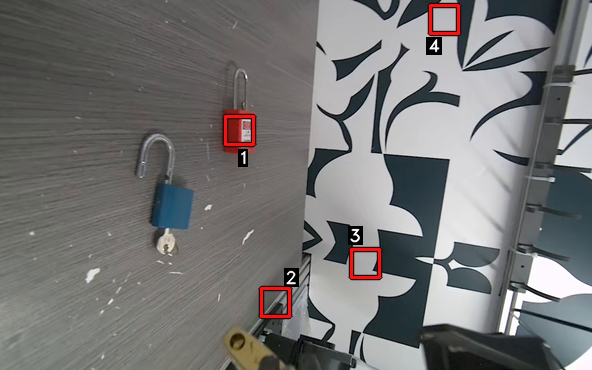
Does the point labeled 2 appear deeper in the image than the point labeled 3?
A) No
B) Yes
A
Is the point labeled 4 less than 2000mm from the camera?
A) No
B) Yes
B
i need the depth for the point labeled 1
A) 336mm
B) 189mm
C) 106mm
A
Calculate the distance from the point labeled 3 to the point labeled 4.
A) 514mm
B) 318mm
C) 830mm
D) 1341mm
A
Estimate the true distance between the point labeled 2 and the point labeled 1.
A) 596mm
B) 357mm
B
